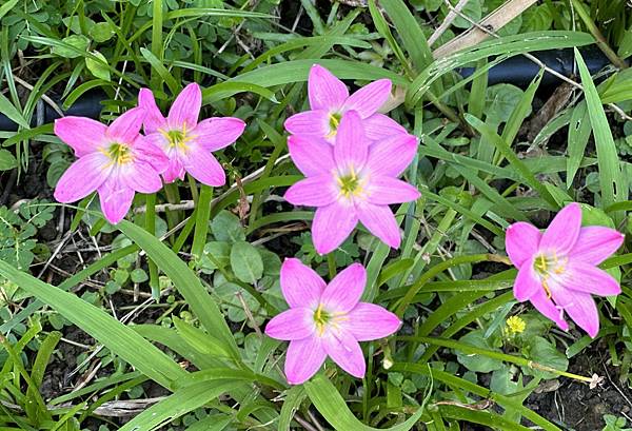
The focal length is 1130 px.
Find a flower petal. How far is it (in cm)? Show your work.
Position in the image: (351, 143)
Edge pixels: (346, 173), (352, 111)
Apparent span = sqrt((352 - 346)**2 + (173 - 111)**2) = 62 px
Physical span ~ 3.1 cm
Depth = focal length * physical span / apparent span = 1130 * 3.1 / 62 = 56.5 cm
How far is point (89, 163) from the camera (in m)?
0.602
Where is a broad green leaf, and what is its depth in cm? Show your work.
Position in the image: (183, 282)
Edge pixels: (126, 220), (238, 355)
Apparent span = sqrt((238 - 126)**2 + (355 - 220)**2) = 175 px
Physical span ~ 9.3 cm
Depth = focal length * physical span / apparent span = 1130 * 9.3 / 175 = 60.1 cm
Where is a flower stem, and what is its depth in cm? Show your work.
Position in the image: (152, 231)
Edge pixels: (150, 194), (155, 299)
Apparent span = sqrt((155 - 150)**2 + (299 - 194)**2) = 105 px
Physical span ~ 6.0 cm
Depth = focal length * physical span / apparent span = 1130 * 6.0 / 105 = 64.6 cm
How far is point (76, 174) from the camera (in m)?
0.598
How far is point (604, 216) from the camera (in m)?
0.635
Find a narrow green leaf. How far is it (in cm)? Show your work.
Position in the image: (603, 143)
Edge pixels: (575, 49), (621, 219)
Apparent span = sqrt((621 - 575)**2 + (219 - 49)**2) = 176 px
Physical span ~ 10.3 cm
Depth = focal length * physical span / apparent span = 1130 * 10.3 / 176 = 66.1 cm
